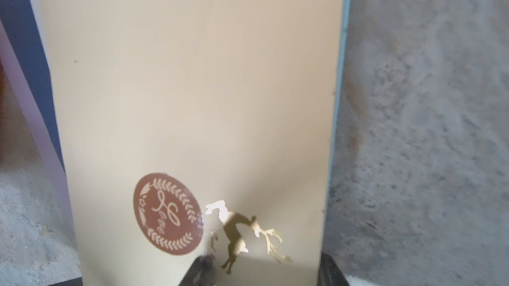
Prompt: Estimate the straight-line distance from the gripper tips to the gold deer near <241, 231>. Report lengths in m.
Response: roughly 0.014 meters

